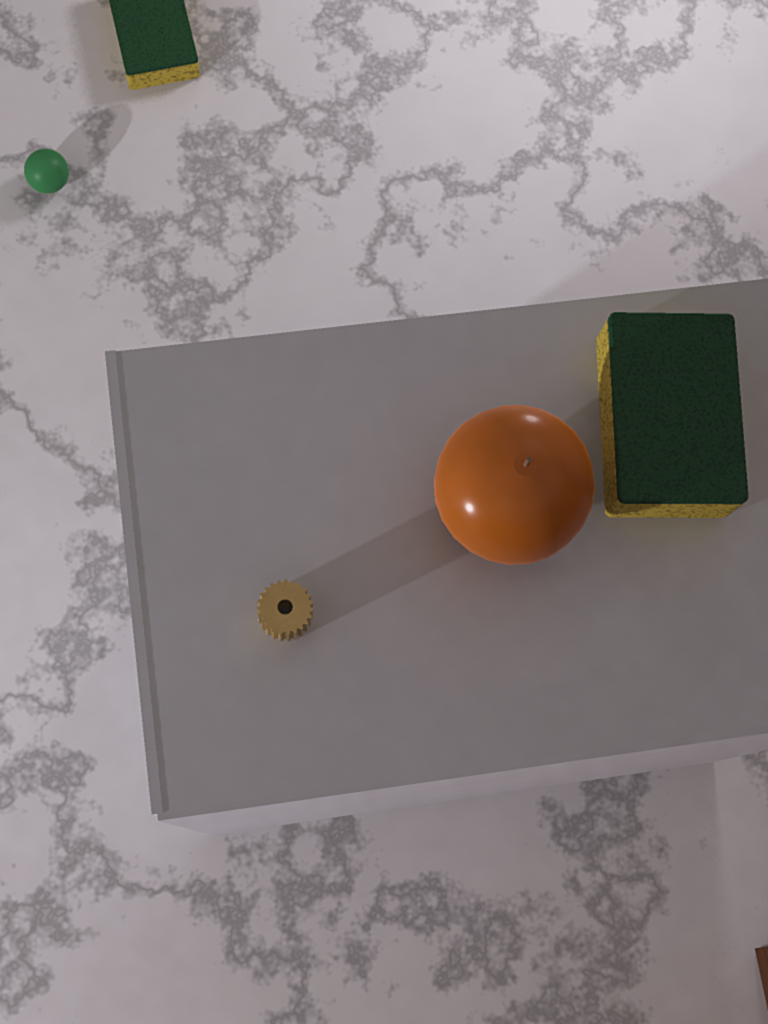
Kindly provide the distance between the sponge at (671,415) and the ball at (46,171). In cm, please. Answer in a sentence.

Measured point to point, the sponge at (671,415) and the ball at (46,171) are 72.0 cm apart.

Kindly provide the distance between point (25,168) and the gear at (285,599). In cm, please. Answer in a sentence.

Measured point to point, point (25,168) and the gear at (285,599) are 69.1 cm apart.

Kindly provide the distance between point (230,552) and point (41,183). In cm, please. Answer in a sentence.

Measured point to point, point (230,552) and point (41,183) are 63.3 cm apart.

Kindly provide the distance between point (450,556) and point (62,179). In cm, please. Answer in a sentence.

Measured point to point, point (450,556) and point (62,179) are 67.9 cm apart.

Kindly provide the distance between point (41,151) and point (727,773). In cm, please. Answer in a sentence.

Measured point to point, point (41,151) and point (727,773) are 81.2 cm apart.

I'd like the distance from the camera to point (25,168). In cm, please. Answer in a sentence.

Point (25,168) has a depth from the camera of 123.1 cm.

